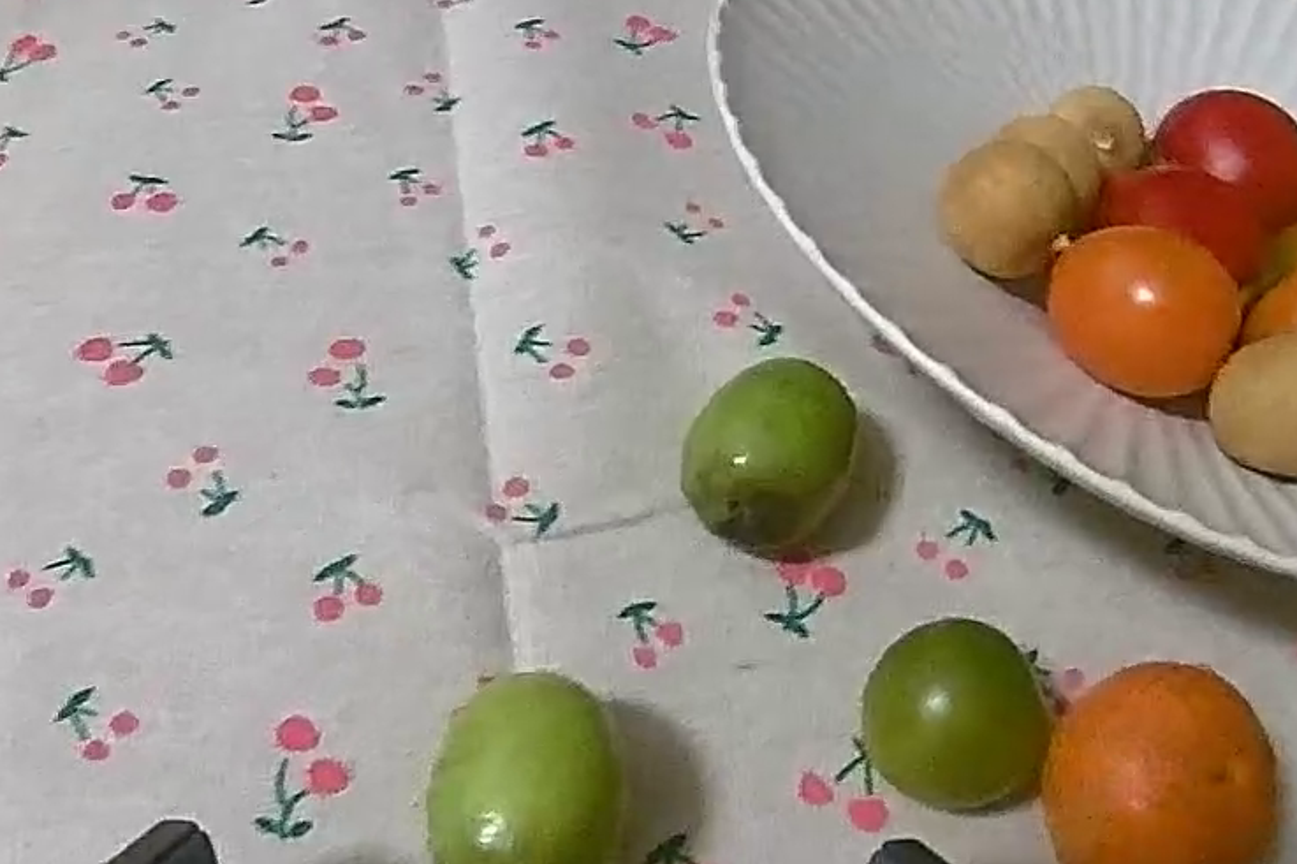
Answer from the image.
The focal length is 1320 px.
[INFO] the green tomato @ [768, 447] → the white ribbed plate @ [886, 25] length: 12.3 centimeters.
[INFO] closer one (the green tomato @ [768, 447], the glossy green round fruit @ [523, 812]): The glossy green round fruit.
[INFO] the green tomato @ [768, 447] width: 2.6 centimeters.
